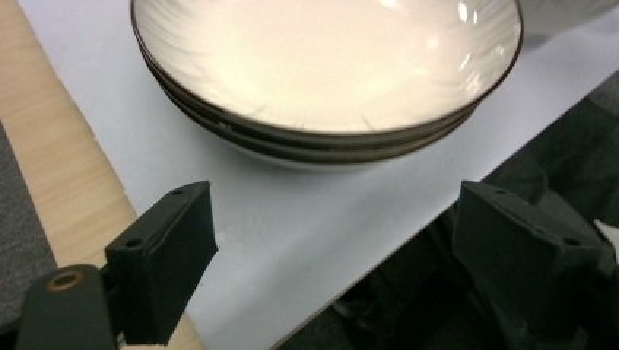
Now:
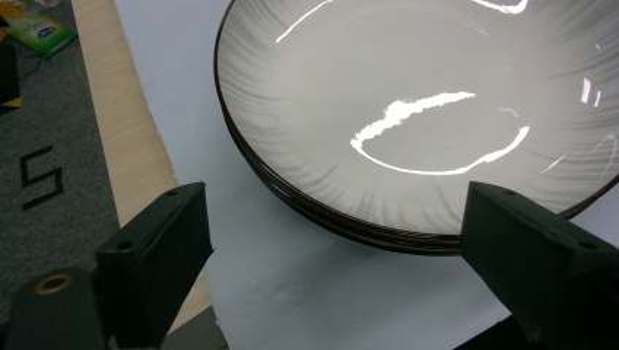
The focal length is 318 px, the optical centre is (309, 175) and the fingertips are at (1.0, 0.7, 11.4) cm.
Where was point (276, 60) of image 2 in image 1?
[195, 19]
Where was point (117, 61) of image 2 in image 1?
[13, 37]
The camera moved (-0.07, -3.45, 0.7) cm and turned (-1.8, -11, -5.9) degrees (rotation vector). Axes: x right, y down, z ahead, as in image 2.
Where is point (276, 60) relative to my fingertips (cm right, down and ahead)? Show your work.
Same point in image 1: (195, 19)
Lens distortion: small
With the camera's turn undone = (195, 19) rotated by (1.8, 11, 5.9) degrees = (275, 6)
Parallax in y = 6 − 60 = -54 px
Pixels from centre = 6 − 175 = -169 px
Depth = (focal length × move down − pixels from centre × move ahead) ÷ parallax = (318 × (-3.45) − (-169) × 0.7) ÷ (-54) = (-1097.1 − (-118.3)) ÷ (-54) = -978.8 ÷ (-54) = 18.1 cm
Right of the camera = (x − centre x) × depth ÷ focal length = (276 − 309) × 18.1 ÷ 318 = -1.9 cm
Down from the camera = (y − centre y) × depth ÷ focal length = (60 − 175) × 18.1 ÷ 318 = -6.5 cm
From the fingertips = (right, down, depth) − fingertips = (-1.9, -6.5, 18.1) − (1.0, 0.7, 11.4) = (-2.9, -7.2, 6.7) cm
If I closed now, would that point be between the fingertips? no
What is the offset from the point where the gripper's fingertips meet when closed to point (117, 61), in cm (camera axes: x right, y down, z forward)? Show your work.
Same point in image 1: (13, 37)
Lens distortion: small
With the camera's turn undone = (13, 37) rotated by (1.8, 11, 5.9) degrees = (121, 21)
Parallax in y = 21 − 61 = -40 px
Pixels from centre = 21 − 175 = -154 px
Depth = (focal length × move down − pixels from centre × move ahead) ÷ parallax = (318 × (-3.45) − (-154) × 0.7) ÷ (-40) = (-1097.1 − (-107.8)) ÷ (-40) = -989.3 ÷ (-40) = 24.7 cm
Right of the camera ≈ -15.1 cm
Down from the camera ≈ -9.0 cm
From the fingertips = (right, down, depth) − fingertips = (-15.1, -9.0, 24.7) − (1.0, 0.7, 11.4) = (-16.1, -9.7, 13.3) cm
If I closed now, would that point be between the fingertips? no
